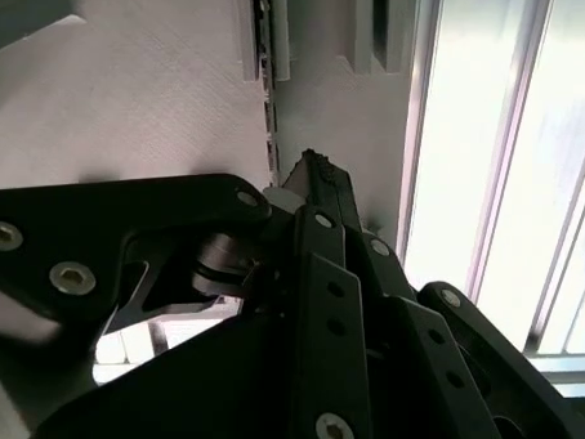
[request] Measure how far pixel x=303, y=169 and pixel x=184, y=102 are from each other. Measure in inches. Just the number.
[reply] 2.5
[request] Camera distance of pixel x=239, y=130, in inches? Just the number.
[reply] 7.8
[request] Report the point-to-point distance between pixel x=98, y=263 and pixel x=325, y=269. Measure in inches. Just the number.
[reply] 1.7
[request] If I drew a straight line from pixel x=209, y=23 to pixel x=526, y=229, how long would it be, in inches? Just the number.
[reply] 6.4
[request] What's the z-distance of pixel x=325, y=269 from the camera, in inches? Just the number.
[reply] 4.0
[request] Determine whether pixel x=303, y=169 or pixel x=98, y=263 is closer to the camera.
[reply] pixel x=98, y=263
[request] Quick one: depth of pixel x=526, y=229, in inches? Just the number.
[reply] 9.2
[request] Tell me the distance between the camera and pixel x=209, y=23. Measure in inches. Just the number.
[reply] 6.9
